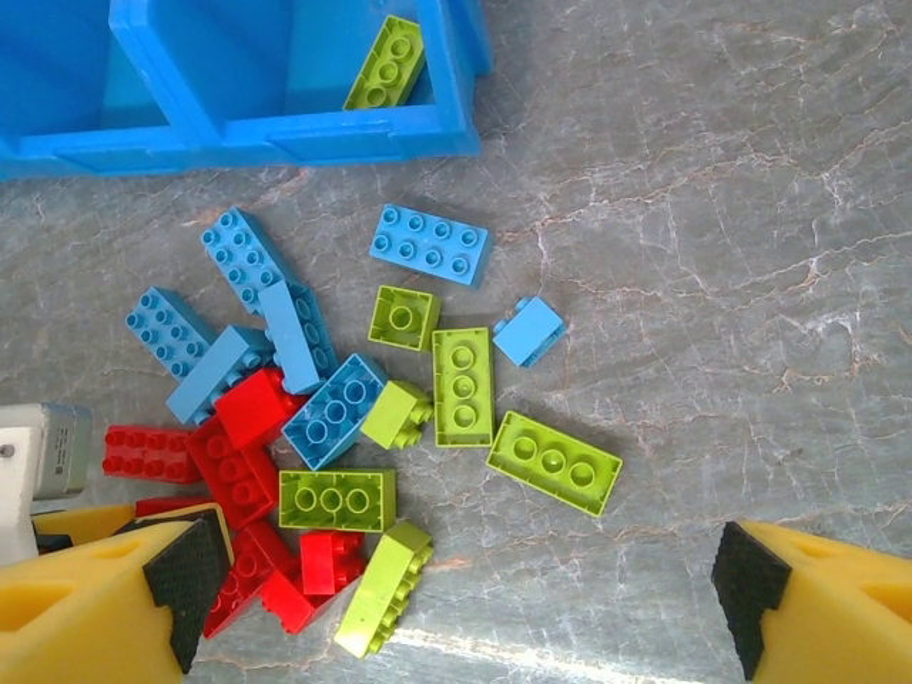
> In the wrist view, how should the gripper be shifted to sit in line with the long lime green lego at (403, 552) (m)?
left: 0.030 m and down: 0.151 m
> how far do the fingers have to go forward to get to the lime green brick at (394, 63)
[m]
0.296 m
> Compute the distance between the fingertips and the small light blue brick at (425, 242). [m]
0.235 m
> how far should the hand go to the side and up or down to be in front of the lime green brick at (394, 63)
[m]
left: 0.041 m and up: 0.075 m
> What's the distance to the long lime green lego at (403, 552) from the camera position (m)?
0.285 m
